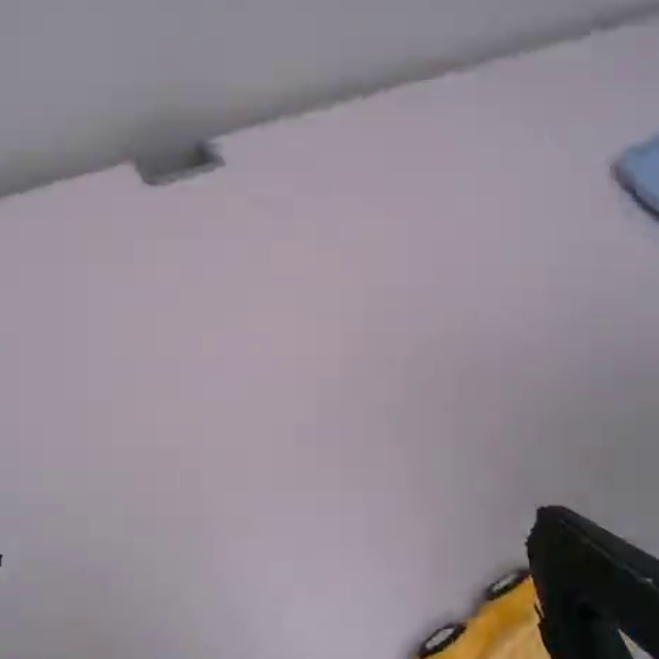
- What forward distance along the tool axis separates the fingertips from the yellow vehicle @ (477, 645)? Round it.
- About 4in
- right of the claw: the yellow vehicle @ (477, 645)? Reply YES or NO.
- YES
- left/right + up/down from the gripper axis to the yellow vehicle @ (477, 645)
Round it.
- 4in to the right; 7in down
